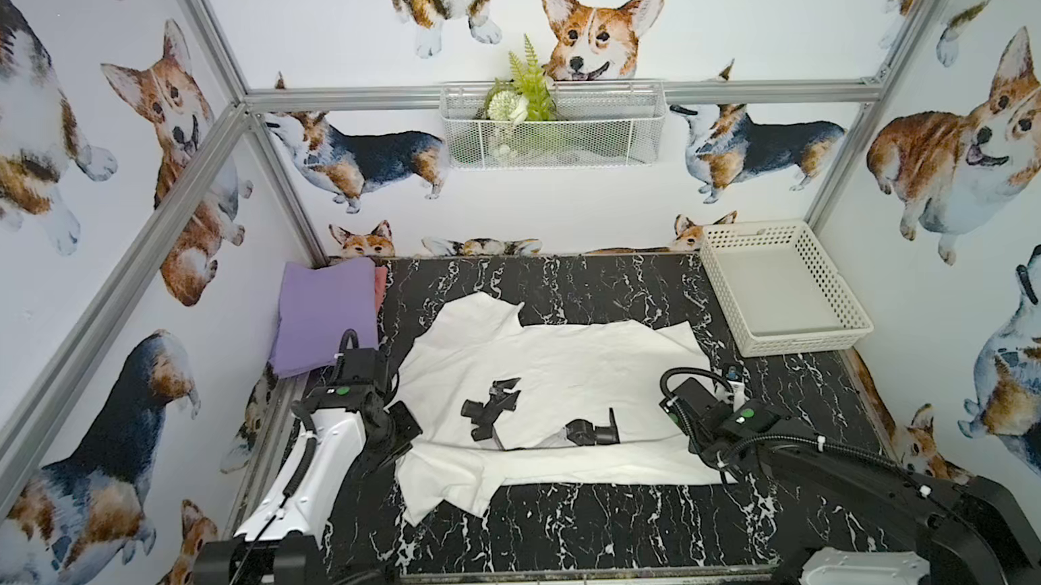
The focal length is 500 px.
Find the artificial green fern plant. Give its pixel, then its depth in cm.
(519, 114), 82.7 cm
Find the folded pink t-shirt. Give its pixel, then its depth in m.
(381, 273), 1.182 m
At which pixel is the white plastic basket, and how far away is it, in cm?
(762, 269), 122.8 cm
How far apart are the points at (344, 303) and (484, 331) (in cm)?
30.5
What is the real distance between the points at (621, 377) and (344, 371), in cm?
55.3
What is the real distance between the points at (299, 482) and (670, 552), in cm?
59.8
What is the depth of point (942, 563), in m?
0.426
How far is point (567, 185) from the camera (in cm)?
112.5
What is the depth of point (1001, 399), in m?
0.745
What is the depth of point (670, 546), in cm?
82.0
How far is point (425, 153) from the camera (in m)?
1.056
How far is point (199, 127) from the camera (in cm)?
83.8
